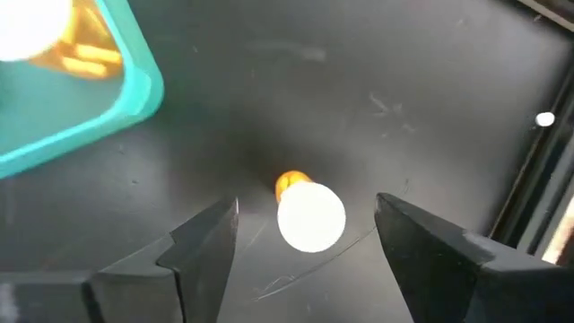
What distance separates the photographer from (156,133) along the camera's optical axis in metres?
0.169

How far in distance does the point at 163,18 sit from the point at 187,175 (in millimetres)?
90

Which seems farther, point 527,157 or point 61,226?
point 527,157

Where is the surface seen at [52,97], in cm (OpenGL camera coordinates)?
(-12.8, 3.5, -15.9)

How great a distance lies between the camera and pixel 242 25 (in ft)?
0.547

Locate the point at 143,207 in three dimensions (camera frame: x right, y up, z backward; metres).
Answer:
(-0.084, -0.028, -0.173)

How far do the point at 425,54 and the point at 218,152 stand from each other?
5.55 inches

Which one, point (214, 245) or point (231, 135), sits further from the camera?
point (231, 135)

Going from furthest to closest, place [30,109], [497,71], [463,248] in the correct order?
[497,71]
[30,109]
[463,248]

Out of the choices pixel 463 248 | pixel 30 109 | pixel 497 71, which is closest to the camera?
pixel 463 248

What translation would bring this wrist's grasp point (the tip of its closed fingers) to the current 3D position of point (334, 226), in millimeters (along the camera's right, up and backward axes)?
(11, -10, -16)

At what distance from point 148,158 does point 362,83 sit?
135mm

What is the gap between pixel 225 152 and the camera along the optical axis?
174 mm

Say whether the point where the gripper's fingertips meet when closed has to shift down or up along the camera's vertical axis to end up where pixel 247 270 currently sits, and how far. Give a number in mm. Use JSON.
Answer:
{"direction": "down", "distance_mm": 51}

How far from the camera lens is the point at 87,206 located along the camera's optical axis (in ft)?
0.556

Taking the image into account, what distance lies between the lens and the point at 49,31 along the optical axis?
98mm

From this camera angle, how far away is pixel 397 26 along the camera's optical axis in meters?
0.176

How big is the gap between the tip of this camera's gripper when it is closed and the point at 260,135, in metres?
0.078

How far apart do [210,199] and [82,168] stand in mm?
75

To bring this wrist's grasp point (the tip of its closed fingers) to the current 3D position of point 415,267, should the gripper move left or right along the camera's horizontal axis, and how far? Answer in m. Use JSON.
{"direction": "right", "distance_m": 0.026}

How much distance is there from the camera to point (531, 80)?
18.8 cm

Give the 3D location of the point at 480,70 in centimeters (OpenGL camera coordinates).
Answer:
(12.5, 5.7, -18.4)

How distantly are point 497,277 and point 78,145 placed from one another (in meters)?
0.187

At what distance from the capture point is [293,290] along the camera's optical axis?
0.188 metres

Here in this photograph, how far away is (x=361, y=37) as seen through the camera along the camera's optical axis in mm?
174

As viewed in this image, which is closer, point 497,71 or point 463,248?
point 463,248

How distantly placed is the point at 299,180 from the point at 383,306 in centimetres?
11.0
